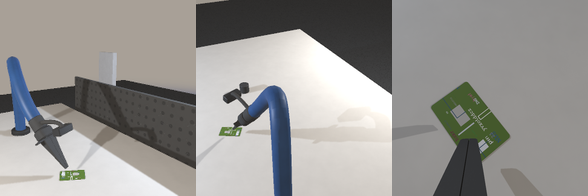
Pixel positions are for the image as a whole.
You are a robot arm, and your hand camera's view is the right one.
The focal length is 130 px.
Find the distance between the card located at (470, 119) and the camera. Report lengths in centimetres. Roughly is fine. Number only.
16

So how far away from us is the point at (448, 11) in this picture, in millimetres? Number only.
196

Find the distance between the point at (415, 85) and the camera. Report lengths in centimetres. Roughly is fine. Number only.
17

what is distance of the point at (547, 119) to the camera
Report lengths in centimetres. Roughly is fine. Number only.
16

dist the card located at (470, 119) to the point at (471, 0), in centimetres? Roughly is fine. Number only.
18

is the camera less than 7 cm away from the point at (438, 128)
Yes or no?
no

